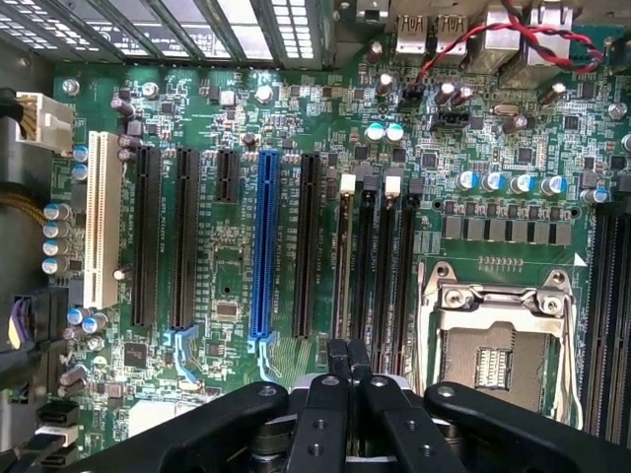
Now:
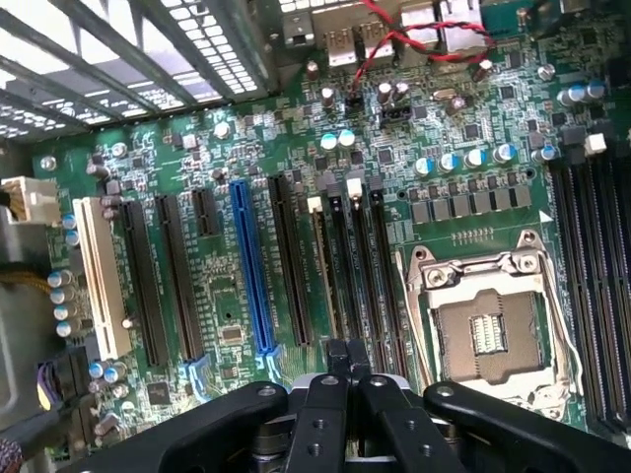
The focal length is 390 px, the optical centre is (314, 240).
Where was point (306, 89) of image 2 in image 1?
[362, 71]
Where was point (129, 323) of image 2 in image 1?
[121, 275]
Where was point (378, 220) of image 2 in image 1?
[407, 225]
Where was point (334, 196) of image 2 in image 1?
[369, 190]
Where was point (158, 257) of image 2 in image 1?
[166, 213]
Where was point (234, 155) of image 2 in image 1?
[271, 123]
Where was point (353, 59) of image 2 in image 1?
[422, 50]
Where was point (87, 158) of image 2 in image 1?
[113, 90]
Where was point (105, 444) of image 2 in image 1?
[67, 396]
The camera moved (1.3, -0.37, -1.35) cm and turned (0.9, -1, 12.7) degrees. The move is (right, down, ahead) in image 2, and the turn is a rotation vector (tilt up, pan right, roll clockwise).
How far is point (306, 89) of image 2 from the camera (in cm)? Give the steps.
Match in image 1: (362, 71)
Lens distortion: small
Without the rotation = (362, 71) rotated by (-0.9, 1, -12.7) degrees = (331, 71)
Disparity in x = 331 - 306 = 25 px
Pixels from centre = 331 - 314 = 17 px
Depth = (focal length * move right - pixels from centre * move ahead) / disparity = (390 * 1.3 - 17 * (-1.35)) / 25 = (507 - (-22.95)) / 25 = 529.95 / 25 = 21.2 cm
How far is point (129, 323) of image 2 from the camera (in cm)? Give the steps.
Match in image 1: (121, 275)
Lens distortion: small
Without the rotation = (121, 275) rotated by (-0.9, 1, -12.7) degrees = (142, 321)
Disparity in x = 142 - 129 = 13 px
Pixels from centre = 142 - 314 = -172 px
Depth = (focal length * move right - pixels from centre * move ahead) / disparity = (390 * 1.3 - (-172) * (-1.35)) / 13 = (507 - 232.2) / 13 = 274.8 / 13 = 21.1 cm
